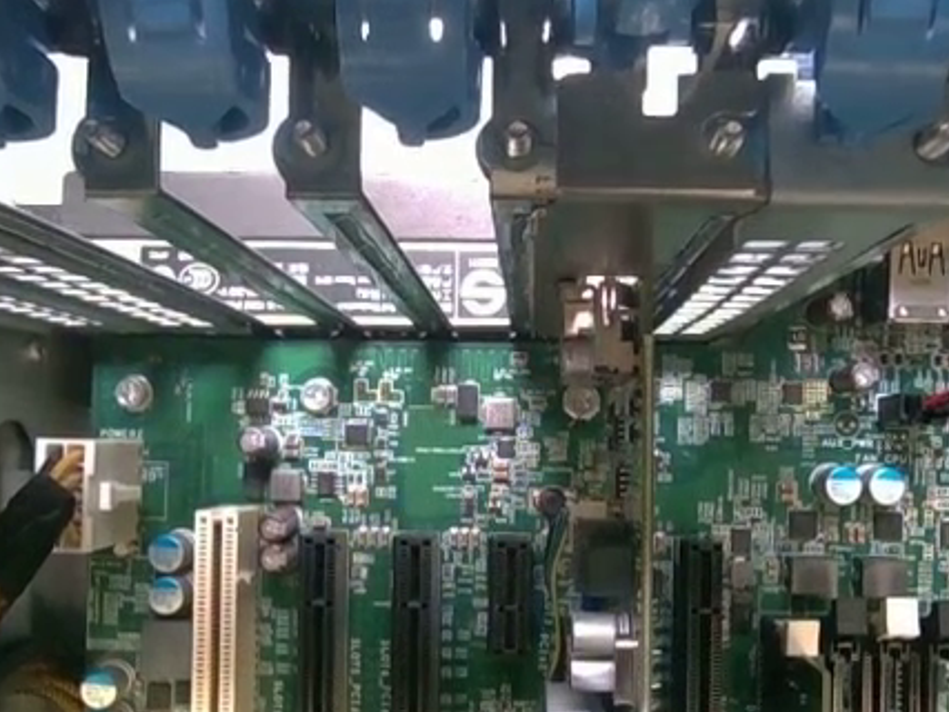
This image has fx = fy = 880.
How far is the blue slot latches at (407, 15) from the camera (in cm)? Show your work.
Physical size ≈ 1.2 cm
Edge pixels: (336, 21), (473, 11)
Size in the image = √((473 − 336)² + (21 − 11)²) = 137 px
Distance = focal length × physical size / size in the image = 880 × 1.2 / 137 = 7.7 cm
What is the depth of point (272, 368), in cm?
19.7
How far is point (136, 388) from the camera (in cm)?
19.6
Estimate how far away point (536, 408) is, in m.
0.195
